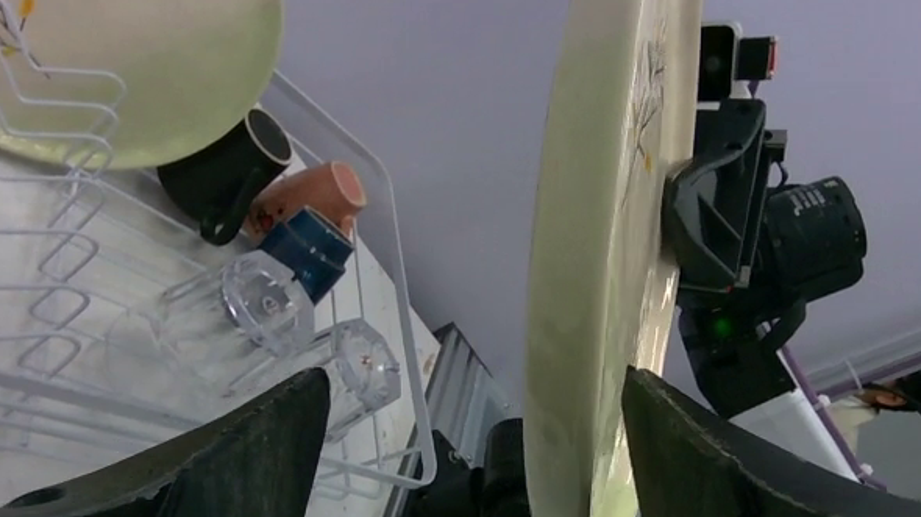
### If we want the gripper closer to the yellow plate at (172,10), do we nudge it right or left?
left

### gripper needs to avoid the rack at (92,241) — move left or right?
right

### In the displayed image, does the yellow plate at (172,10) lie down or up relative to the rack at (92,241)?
up

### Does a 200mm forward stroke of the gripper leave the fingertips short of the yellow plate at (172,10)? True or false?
True

